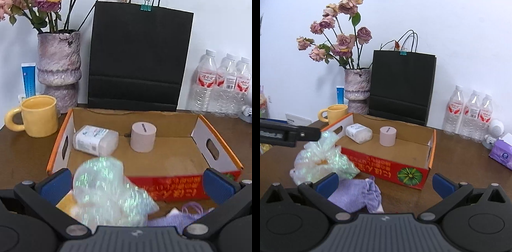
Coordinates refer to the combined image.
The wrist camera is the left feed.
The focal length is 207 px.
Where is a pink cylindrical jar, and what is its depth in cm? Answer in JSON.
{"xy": [143, 137], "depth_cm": 44.4}
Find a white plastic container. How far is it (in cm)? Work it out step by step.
Location: (95, 141)
Edges: (74, 136), (117, 146)
Apparent size = √((117 - 74)² + (146 - 136)²) = 44 px
Real size ≈ 9.5 cm
Distance = focal length × real size / apparent size = 207 × 9.5 / 44 = 44.7 cm
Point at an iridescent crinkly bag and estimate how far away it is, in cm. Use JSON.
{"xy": [109, 193], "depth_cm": 24.0}
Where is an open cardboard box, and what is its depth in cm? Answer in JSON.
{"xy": [219, 152], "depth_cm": 40.9}
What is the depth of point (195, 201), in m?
0.345
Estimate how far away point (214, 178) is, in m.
0.119
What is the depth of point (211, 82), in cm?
62.6
